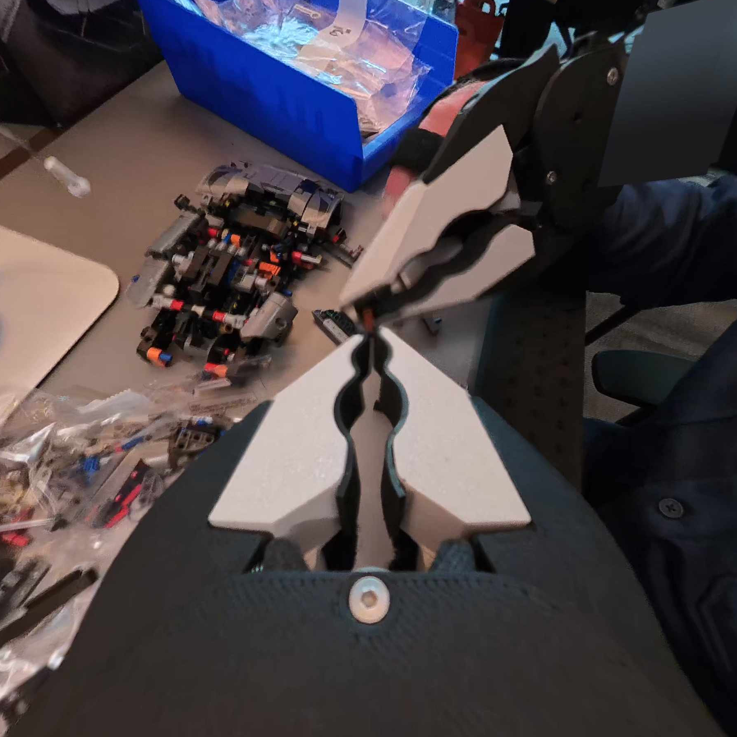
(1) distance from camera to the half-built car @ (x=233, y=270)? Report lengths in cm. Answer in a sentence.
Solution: I'd estimate 26 cm.
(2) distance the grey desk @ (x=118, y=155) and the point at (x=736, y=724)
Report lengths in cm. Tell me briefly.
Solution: 71 cm
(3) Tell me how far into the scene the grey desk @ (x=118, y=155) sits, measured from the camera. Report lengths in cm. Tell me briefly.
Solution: 37 cm or so.
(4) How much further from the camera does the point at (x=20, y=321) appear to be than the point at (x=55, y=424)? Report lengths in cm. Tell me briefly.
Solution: Around 6 cm deeper.
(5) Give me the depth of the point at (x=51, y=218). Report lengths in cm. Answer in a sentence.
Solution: I'd estimate 32 cm.
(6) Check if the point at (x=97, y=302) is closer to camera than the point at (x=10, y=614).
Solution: No.
